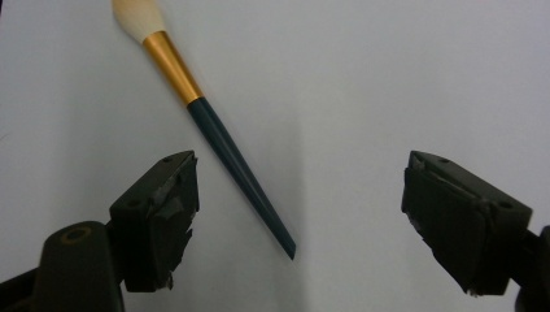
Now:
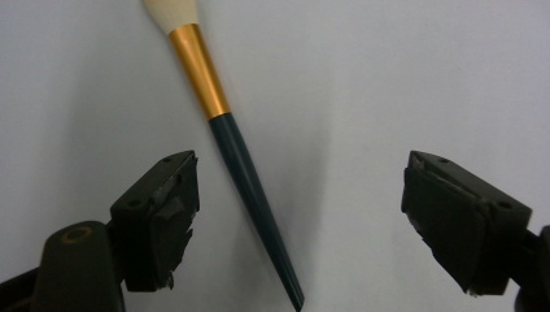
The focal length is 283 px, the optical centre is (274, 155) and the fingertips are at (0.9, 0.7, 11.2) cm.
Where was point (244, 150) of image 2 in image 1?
[226, 134]
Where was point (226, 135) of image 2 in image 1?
[206, 120]
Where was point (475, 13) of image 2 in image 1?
out of view
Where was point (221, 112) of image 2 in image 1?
[196, 97]
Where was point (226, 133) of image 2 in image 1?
[206, 117]
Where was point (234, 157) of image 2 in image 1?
[219, 142]
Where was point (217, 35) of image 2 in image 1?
[183, 39]
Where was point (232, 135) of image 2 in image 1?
[212, 120]
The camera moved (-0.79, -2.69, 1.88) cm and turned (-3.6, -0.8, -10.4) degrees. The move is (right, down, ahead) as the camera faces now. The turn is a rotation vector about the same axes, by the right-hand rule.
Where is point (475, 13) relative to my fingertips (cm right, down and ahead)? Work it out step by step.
Match in image 1: out of view, so can't triangulate
Depth ≈ 17.4 cm
Right of the camera ≈ 12.5 cm
Down from the camera ≈ -8.8 cm
From the fingertips = (right, down, depth) − fingertips = (12.5, -8.8, 17.4) − (0.9, 0.7, 11.2) = (11.6, -9.5, 6.2) cm
Between the fingers? no
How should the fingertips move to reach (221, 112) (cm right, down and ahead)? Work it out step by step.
Match in image 1: (196, 97)
Lens distortion: small
Corrected for the turn = (196, 97) rotated by (3.6, 0.8, 10.4) degrees = (212, 65)
Disparity in y = 65 − 112 = -47 px
Pixels from centre = 65 − 155 = -90 px
Depth = (focal length × move down − pixels from centre × move ahead) / disparity = (283 × (-2.69) − (-90) × 1.88) / (-47) = (-761.27 − (-169.2)) / (-47) = -592.07 / (-47) = 12.6 cm
Right of the camera = (x − centre x) × depth / focal length = (221 − 274) × 12.6 / 283 = -2.4 cm
Down from the camera = (y − centre y) × depth / focal length = (112 − 155) × 12.6 / 283 = -1.9 cm
From the fingertips = (right, down, depth) − fingertips = (-2.4, -1.9, 12.6) − (0.9, 0.7, 11.2) = (-3.3, -2.6, 1.4) cm
Between the fingers? no
